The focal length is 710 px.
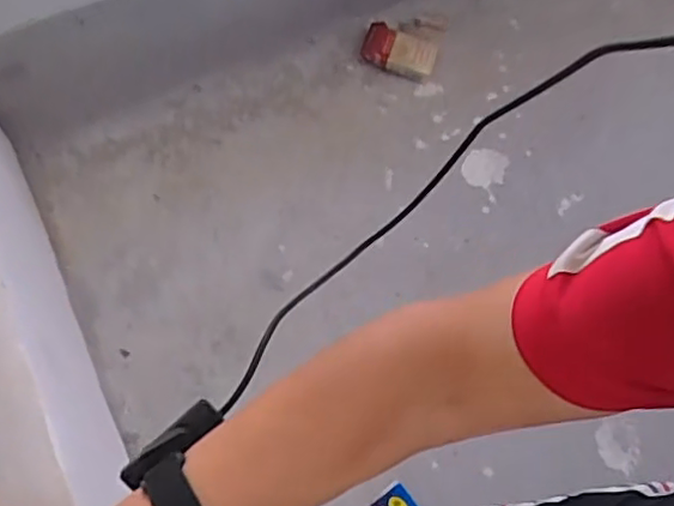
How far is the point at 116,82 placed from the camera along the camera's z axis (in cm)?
93.2

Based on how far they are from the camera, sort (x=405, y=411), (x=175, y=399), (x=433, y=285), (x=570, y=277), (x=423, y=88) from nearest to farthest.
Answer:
(x=570, y=277), (x=405, y=411), (x=175, y=399), (x=433, y=285), (x=423, y=88)

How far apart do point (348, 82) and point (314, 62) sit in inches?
2.06

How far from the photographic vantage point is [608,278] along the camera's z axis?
11.74 inches

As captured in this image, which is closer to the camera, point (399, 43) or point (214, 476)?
point (214, 476)

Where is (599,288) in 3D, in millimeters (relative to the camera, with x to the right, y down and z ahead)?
(110, 15, 299)

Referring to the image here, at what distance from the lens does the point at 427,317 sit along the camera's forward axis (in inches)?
14.42

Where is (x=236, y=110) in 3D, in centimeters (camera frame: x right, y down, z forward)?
(-13.0, -18.3, 91.5)

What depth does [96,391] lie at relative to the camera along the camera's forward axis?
0.738m

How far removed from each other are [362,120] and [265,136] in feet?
0.426

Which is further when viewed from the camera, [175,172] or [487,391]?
[175,172]

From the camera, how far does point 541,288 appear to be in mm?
320

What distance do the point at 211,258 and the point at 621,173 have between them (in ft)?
1.755

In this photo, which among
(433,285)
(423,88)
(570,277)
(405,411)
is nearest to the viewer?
(570,277)

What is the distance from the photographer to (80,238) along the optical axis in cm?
83.2

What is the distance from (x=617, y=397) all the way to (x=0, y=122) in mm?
772

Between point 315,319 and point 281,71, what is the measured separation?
0.332 meters

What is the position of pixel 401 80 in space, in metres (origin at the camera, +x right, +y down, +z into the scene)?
(0.086, -0.228, 0.946)

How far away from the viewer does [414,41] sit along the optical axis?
96.0cm

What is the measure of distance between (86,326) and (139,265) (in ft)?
0.297

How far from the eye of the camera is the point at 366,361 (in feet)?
1.189

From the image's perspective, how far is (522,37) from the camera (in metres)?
1.021

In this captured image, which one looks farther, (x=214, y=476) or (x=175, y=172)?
(x=175, y=172)
